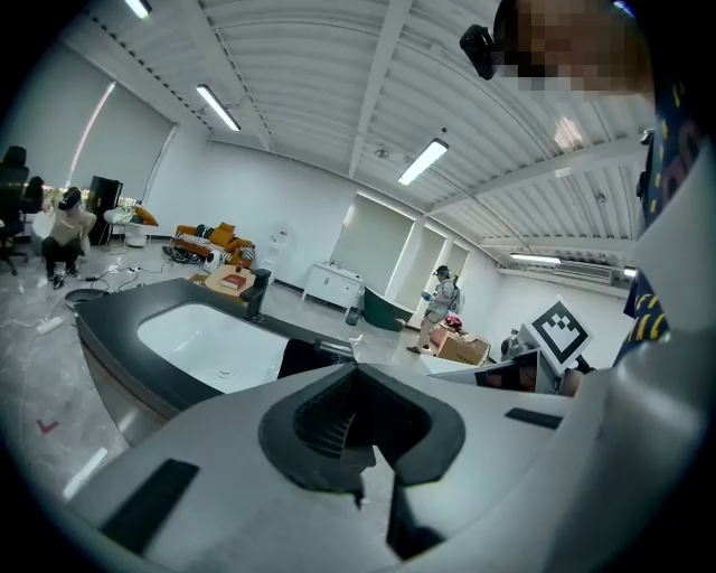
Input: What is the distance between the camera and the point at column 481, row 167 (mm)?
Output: Looks like 1701 millimetres.
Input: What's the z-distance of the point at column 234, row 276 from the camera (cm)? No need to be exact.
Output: 155 centimetres.
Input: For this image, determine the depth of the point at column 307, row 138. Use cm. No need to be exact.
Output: Maybe 253 centimetres.
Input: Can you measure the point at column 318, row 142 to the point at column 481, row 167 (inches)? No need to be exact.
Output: Roughly 110 inches in a straight line.
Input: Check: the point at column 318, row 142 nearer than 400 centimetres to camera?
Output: yes
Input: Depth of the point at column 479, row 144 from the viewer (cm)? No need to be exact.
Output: Close to 138 centimetres.
